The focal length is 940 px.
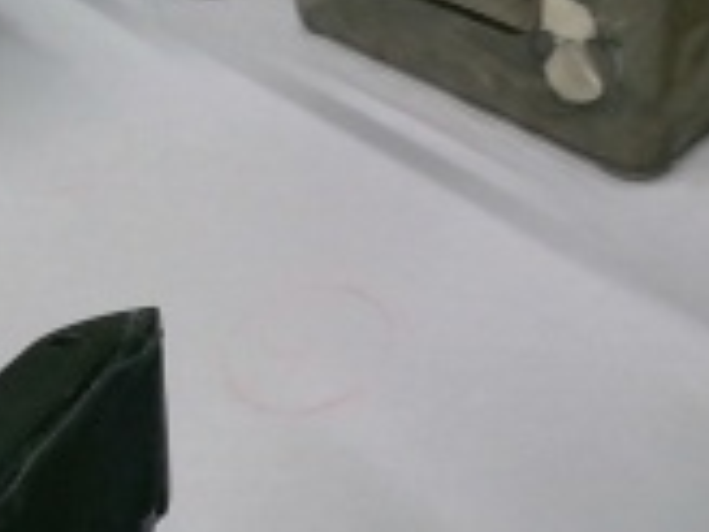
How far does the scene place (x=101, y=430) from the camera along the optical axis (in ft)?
0.257

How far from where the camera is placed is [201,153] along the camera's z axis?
0.285 m

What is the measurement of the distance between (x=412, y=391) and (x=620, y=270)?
58 millimetres

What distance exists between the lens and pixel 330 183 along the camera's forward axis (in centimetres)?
26.4

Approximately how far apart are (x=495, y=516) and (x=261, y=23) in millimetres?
218

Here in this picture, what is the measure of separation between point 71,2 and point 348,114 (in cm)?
15.1

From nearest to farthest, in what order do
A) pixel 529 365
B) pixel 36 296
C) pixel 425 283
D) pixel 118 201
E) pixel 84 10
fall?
pixel 529 365 < pixel 425 283 < pixel 36 296 < pixel 118 201 < pixel 84 10

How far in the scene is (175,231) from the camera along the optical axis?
0.852 feet

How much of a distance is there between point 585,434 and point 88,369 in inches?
5.10

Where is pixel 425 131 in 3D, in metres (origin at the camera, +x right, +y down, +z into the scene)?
(0.021, -0.039, 0.273)

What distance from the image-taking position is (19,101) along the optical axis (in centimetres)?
32.7

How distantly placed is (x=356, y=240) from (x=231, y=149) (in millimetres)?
62

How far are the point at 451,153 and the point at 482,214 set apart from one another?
29 mm

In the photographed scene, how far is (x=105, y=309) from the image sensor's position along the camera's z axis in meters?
0.241

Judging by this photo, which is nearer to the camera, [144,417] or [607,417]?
[144,417]

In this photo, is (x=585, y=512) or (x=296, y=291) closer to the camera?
(x=585, y=512)

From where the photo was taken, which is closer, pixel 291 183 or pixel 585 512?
pixel 585 512

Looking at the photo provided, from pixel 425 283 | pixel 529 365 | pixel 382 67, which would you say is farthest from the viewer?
pixel 382 67

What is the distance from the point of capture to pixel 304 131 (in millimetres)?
284

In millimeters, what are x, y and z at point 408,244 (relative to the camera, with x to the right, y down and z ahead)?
(14, -5, 239)

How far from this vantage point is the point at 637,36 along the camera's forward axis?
0.216 meters

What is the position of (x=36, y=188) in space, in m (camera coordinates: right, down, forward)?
(-0.093, -0.023, 0.287)

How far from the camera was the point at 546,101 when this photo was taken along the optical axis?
250 mm
